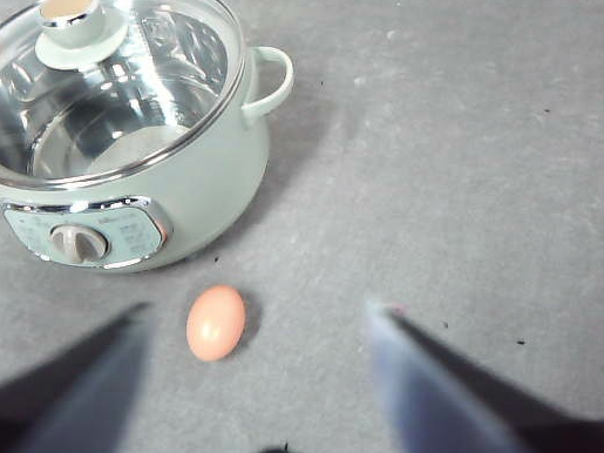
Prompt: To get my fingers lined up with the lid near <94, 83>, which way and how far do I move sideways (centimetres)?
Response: Left 16.0cm.

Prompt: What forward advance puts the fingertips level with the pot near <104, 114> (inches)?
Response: 15.6in.

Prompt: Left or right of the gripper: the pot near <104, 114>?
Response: Left.

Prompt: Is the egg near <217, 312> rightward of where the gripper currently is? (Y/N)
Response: N.

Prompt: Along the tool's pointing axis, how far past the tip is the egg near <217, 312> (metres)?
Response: 0.223m.

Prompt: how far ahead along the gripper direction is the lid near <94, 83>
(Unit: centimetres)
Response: 38.3cm.

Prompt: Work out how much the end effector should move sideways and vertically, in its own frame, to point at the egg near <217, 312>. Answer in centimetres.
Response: Left 3.8cm, then down 13.9cm.

